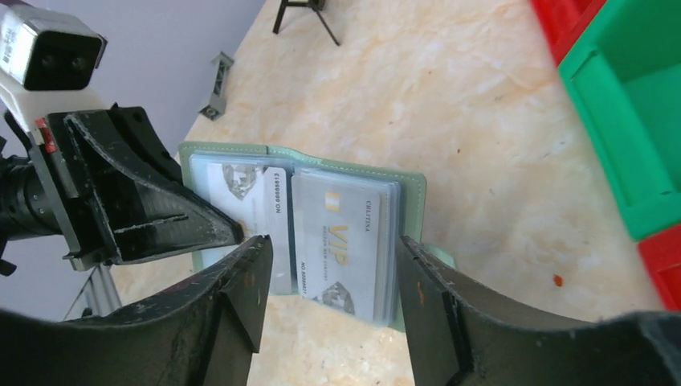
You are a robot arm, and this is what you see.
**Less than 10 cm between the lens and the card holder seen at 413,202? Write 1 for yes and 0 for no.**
0

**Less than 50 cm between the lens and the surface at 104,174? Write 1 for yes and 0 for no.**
1

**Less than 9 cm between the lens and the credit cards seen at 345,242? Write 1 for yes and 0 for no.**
0

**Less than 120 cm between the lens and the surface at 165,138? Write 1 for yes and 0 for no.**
1

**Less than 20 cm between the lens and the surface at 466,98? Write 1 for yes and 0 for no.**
0

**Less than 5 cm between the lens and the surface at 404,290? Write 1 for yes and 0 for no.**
0

